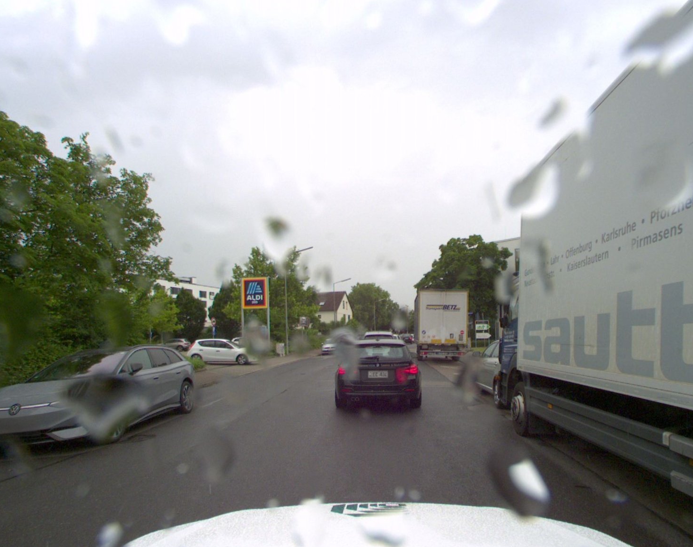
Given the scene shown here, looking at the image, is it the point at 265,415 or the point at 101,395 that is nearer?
the point at 101,395

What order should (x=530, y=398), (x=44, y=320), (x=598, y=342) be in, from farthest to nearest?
(x=44, y=320)
(x=530, y=398)
(x=598, y=342)

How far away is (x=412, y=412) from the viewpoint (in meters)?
8.38

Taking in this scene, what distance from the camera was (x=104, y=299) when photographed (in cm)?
1568

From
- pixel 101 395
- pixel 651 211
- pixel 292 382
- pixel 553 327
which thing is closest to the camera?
pixel 651 211

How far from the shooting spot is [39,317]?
12023 millimetres

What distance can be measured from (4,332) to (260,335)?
25794mm

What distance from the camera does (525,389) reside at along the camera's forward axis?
20.6 feet

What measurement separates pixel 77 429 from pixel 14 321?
6.36 metres

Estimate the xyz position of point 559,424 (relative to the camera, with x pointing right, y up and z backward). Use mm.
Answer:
(2481, -1732, -5068)

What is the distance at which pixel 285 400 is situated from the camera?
35.2ft

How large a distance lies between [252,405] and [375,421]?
3.34m

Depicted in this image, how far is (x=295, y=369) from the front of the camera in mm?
22024

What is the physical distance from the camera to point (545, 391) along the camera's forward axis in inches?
221

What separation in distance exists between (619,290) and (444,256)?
169ft

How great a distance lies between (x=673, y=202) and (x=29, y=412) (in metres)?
7.76

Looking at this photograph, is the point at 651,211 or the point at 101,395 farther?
the point at 101,395

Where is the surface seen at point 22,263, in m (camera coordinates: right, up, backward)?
(-8.34, 0.20, -12.31)

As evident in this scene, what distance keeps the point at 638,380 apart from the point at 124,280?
19.2 meters

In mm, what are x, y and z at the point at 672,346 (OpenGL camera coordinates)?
(2238, -494, -3021)

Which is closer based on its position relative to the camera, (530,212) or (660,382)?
(660,382)

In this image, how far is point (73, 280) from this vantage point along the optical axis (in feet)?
44.7

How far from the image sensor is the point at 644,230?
11.5 feet
